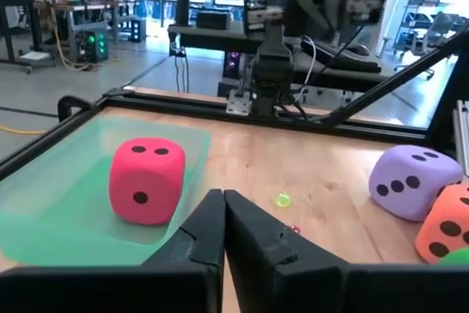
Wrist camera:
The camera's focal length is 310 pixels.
My fingers need to get to the teal tray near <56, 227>. Left or right, up or down, forward or back, by how much each? Measure in centimeters. No need to be exact. Digits only. Count right and down and forward as positive. (-13, 10, 13)
Tell me the sideways offset of the purple die near <413, 171> relative to the end effector. Measure in centimeters. No need to be exact. Digits only. Use signs: + is right. 27
How far sideways must you move the gripper to be aligned with the red die near <148, 165>? Measure in centimeters. No need to be exact. Digits only. Positive means right. -6
How far must you still advance to be level with the purple die near <413, 171>? Measure in centimeters. No need to be exact. Digits only. 25
For this image, determine the depth of the red die near <148, 165>. Measure in centimeters. No need to be exact. Digits only. 32
